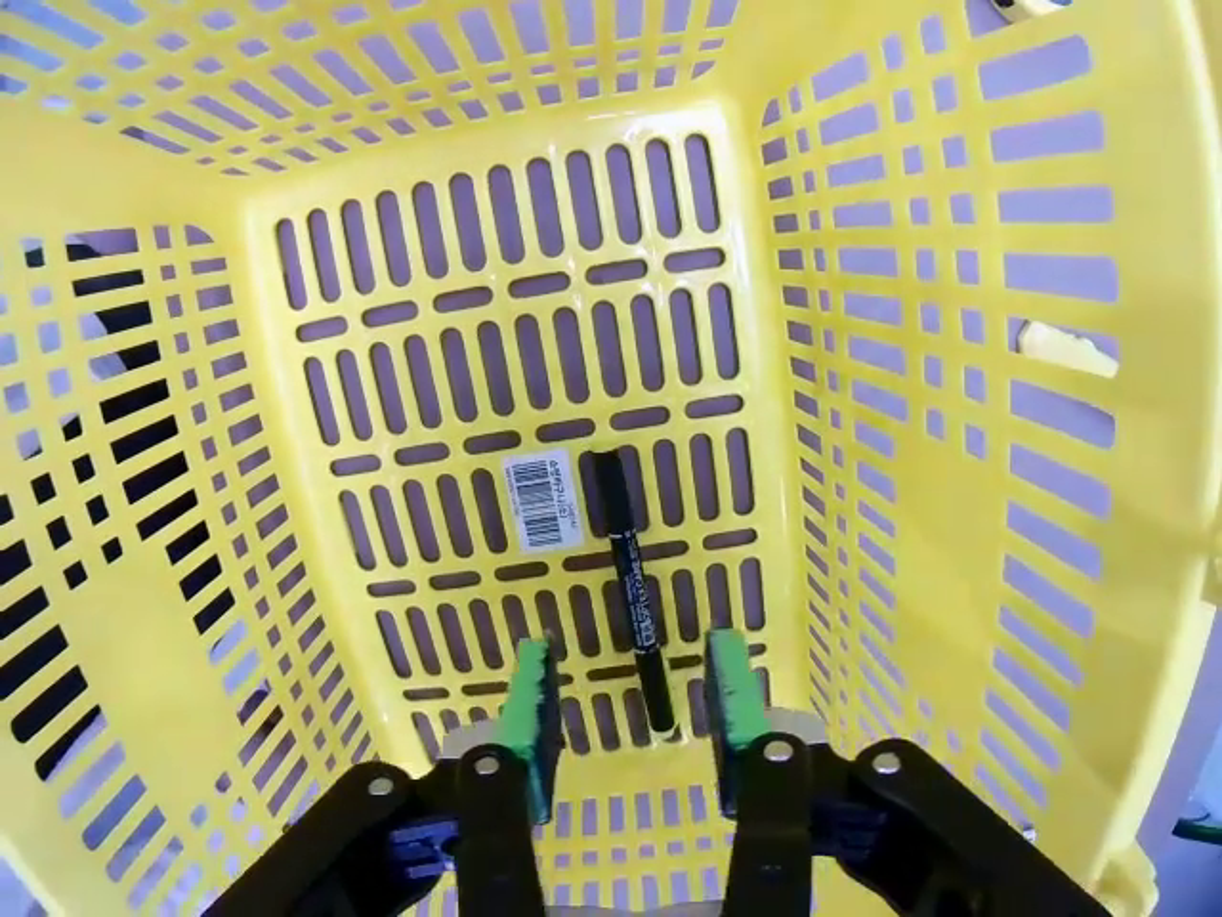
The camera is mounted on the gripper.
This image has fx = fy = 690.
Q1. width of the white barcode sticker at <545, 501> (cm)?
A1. 2.5 centimetres

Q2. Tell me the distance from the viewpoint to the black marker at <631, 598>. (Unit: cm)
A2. 26.0 centimetres

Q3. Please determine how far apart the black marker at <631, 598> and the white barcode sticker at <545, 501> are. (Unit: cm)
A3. 4.9 centimetres

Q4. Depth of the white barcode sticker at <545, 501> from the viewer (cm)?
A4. 25.9 centimetres

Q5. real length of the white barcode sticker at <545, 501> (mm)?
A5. 38 millimetres

